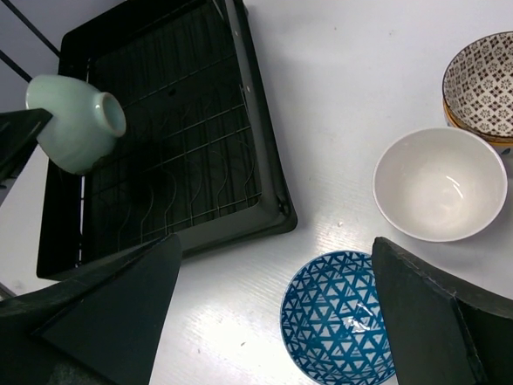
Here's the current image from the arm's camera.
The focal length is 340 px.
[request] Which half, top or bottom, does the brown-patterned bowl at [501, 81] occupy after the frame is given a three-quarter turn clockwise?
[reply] top
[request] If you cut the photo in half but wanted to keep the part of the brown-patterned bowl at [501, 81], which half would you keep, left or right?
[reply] right
